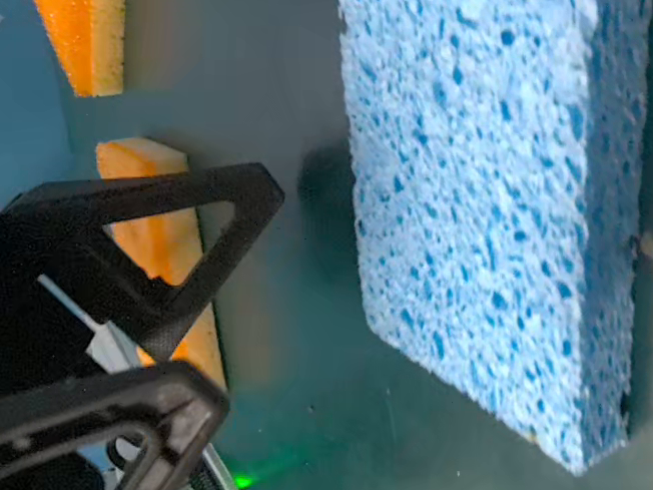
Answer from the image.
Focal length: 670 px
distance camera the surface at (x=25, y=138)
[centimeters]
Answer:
It's 64 cm away.
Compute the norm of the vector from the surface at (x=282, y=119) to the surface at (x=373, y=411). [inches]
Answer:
That's roughly 4 in.
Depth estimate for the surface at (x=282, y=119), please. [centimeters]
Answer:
23 cm, roughly.
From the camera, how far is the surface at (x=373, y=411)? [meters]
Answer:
0.23 m from the camera.
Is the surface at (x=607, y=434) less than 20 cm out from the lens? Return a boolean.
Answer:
True
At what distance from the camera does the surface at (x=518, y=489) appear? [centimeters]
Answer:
It's 16 cm away.
